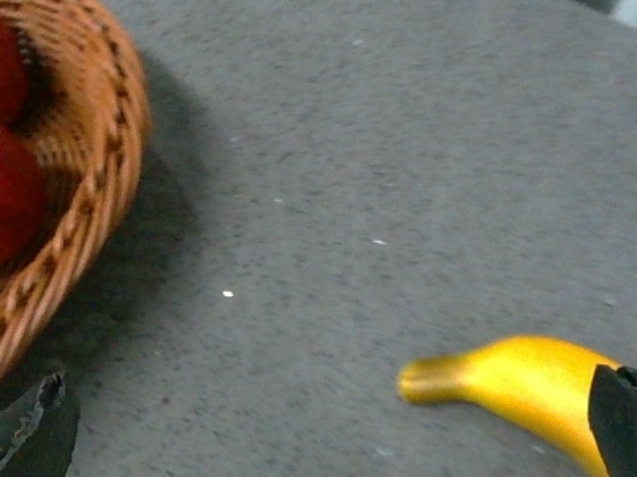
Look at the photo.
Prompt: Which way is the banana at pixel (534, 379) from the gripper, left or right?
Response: right

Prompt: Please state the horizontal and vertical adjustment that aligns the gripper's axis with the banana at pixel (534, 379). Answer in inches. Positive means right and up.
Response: (3.5, -3.3)

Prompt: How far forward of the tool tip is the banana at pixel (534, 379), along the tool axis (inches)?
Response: 3.7

